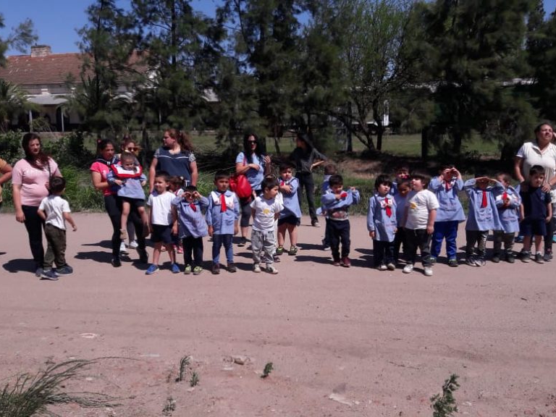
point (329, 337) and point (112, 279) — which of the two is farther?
point (112, 279)

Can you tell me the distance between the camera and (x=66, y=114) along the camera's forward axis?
61.7 ft

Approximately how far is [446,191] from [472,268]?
1.01 m

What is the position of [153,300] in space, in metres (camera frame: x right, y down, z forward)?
(-1.27, 0.94, 6.43)

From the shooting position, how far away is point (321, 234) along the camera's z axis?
9797mm

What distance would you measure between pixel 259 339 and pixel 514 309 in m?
2.52

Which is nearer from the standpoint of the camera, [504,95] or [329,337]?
[329,337]

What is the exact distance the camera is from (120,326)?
568 cm

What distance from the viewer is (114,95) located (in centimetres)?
1753

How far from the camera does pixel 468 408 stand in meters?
4.17

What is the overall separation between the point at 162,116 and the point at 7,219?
19.5ft

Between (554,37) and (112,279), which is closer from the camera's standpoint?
(112,279)

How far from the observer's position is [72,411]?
4.24m

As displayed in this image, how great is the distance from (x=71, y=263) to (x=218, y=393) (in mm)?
4363

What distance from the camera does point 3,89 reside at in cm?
2093

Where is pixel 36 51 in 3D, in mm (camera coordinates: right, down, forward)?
(-16337, -10608, 42743)

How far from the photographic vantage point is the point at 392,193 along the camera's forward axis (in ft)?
26.5

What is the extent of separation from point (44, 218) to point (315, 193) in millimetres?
6620

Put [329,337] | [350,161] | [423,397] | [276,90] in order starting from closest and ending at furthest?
[423,397], [329,337], [276,90], [350,161]

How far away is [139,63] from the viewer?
56.2 ft

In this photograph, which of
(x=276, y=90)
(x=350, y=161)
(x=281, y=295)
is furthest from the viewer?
(x=350, y=161)

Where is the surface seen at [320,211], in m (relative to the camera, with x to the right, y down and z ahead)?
(0.53, 0.03, 7.85)

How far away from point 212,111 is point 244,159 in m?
7.85
